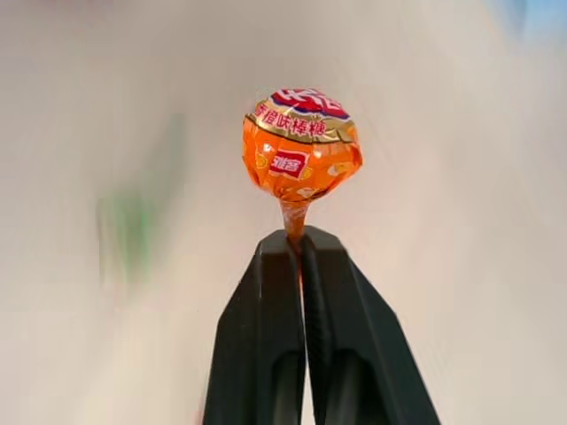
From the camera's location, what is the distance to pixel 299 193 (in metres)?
0.088

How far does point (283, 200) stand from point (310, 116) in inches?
0.90

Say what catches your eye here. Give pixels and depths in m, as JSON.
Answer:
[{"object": "orange-wrapped lollipop", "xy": [302, 146], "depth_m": 0.086}]

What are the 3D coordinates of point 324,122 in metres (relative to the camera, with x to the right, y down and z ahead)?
(0.012, -0.023, 0.090)

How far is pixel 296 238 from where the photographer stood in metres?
0.093

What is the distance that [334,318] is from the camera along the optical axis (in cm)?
6.3

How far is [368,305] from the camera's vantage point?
6.7 centimetres

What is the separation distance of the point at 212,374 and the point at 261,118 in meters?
0.062

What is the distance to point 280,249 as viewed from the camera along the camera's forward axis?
0.279 ft

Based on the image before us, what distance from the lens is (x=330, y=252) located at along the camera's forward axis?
0.268ft

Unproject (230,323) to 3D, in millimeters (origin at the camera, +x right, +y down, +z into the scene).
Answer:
(-9, 21, 66)

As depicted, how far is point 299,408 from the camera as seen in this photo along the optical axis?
6.4cm

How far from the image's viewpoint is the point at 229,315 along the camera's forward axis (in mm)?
68
